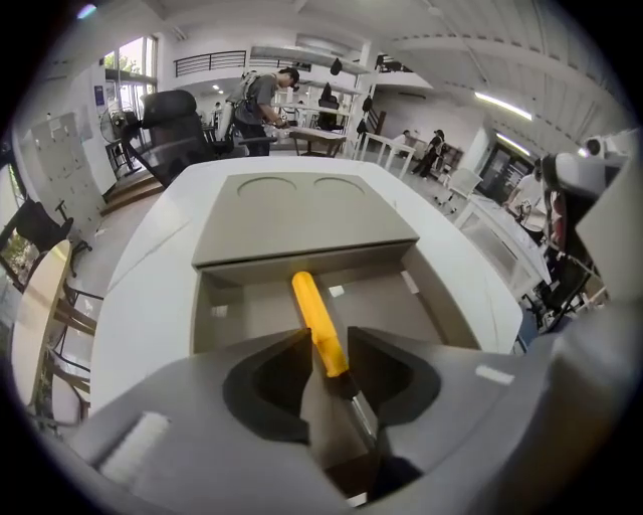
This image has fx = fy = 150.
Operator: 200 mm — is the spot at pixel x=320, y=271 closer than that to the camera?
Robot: yes
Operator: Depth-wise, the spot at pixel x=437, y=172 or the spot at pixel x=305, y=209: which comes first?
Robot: The spot at pixel x=305, y=209 is closer.
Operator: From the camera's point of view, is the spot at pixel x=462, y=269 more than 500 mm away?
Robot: no
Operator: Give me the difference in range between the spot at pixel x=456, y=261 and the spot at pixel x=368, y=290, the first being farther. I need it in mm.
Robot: I'd say 75 mm.
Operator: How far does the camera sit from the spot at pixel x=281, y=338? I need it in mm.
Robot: It's 80 mm away.
